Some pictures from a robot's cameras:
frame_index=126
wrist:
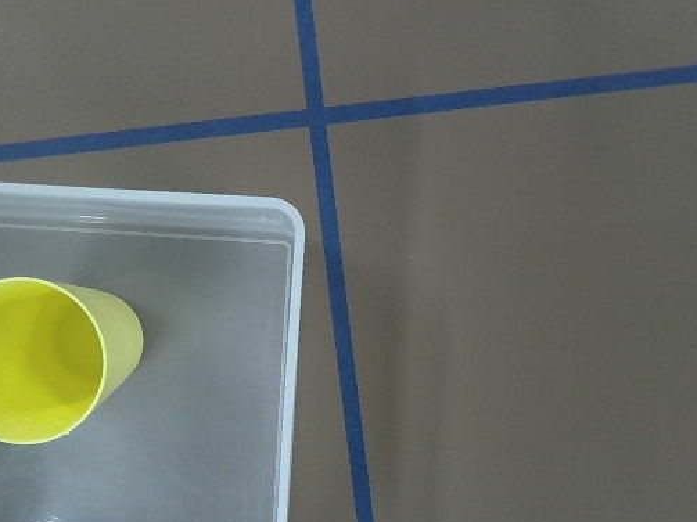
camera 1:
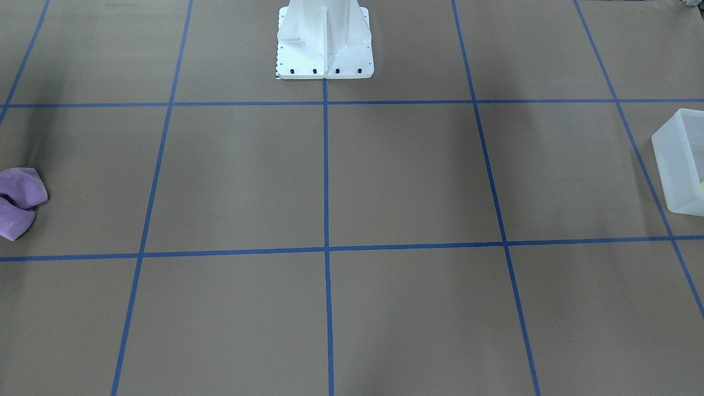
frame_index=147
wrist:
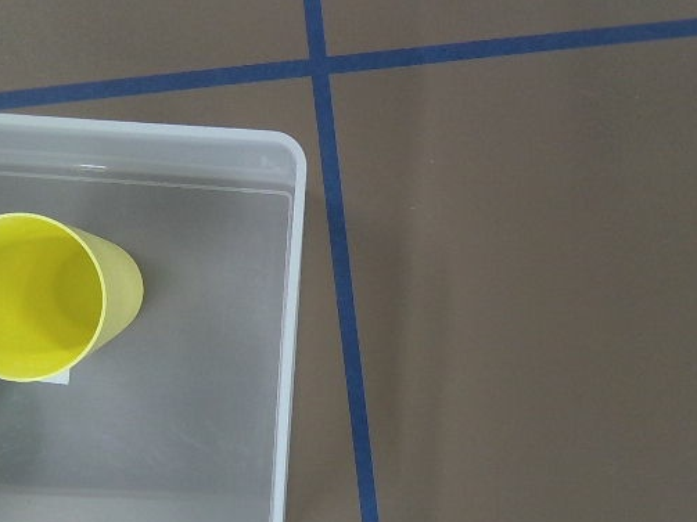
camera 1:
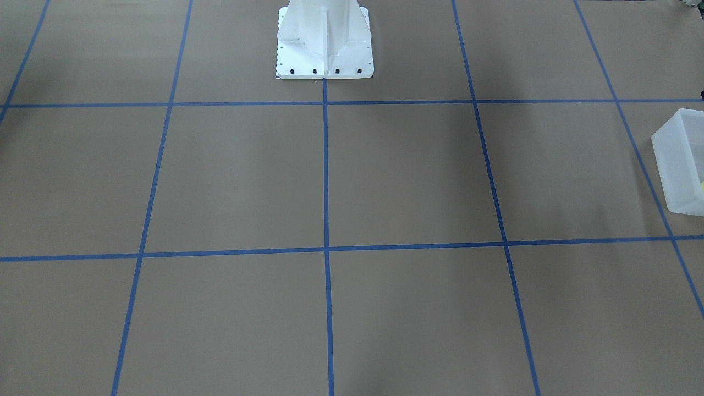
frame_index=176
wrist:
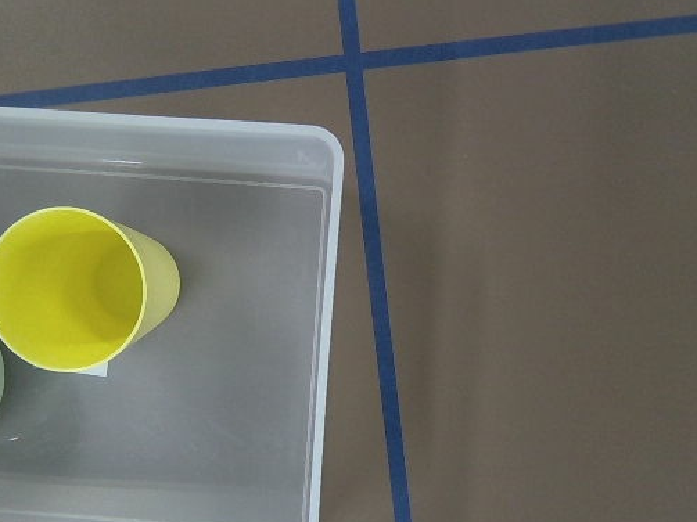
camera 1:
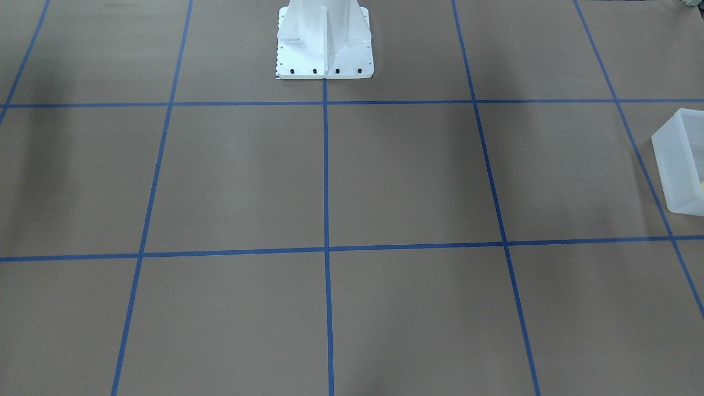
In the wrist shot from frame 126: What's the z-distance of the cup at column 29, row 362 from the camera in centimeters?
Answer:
35.1 cm
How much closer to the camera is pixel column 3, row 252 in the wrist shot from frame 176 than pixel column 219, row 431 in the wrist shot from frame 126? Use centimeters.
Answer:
7.0 cm
